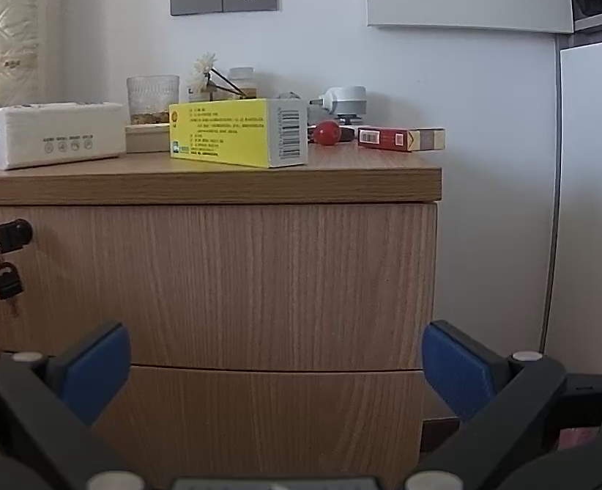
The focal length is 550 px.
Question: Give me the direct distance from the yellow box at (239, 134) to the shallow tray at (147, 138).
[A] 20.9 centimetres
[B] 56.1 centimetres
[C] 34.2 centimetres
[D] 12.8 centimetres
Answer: A

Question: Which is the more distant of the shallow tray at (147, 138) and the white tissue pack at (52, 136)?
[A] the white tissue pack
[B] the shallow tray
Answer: B

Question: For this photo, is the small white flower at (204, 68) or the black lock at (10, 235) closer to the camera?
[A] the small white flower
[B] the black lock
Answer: B

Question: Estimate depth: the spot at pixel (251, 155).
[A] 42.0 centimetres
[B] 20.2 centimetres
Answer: A

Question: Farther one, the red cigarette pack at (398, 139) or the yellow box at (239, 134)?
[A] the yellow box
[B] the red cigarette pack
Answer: B

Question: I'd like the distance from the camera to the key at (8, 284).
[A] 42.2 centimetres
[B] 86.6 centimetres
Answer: A

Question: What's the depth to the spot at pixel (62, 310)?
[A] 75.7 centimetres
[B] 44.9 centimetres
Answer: B

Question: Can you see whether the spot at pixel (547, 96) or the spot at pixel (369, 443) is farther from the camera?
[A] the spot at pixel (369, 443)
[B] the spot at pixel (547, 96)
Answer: B

